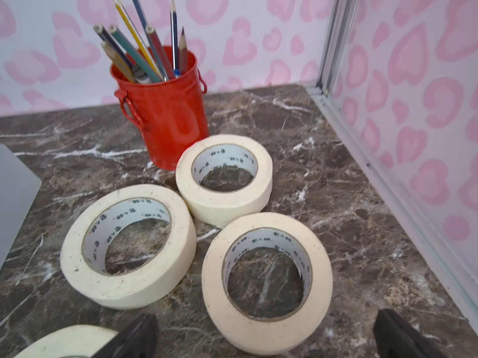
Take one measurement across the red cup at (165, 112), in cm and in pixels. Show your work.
True size ≈ 8.7 cm
Edge pixels: (129, 119), (203, 106)
Size in the image = sqrt((203 - 129)^2 + (119 - 106)^2) = 75 px
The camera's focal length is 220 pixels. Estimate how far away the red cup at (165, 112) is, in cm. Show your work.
Depth = focal length * true size / size in the image = 220 * 8.7 / 75 = 25.5 cm
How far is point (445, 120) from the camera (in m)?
0.296
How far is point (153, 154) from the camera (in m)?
0.298
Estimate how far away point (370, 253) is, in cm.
24.8
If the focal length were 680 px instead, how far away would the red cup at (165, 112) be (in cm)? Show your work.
Depth = focal length * true size / size in the image = 680 * 8.7 / 75 = 78.9 cm
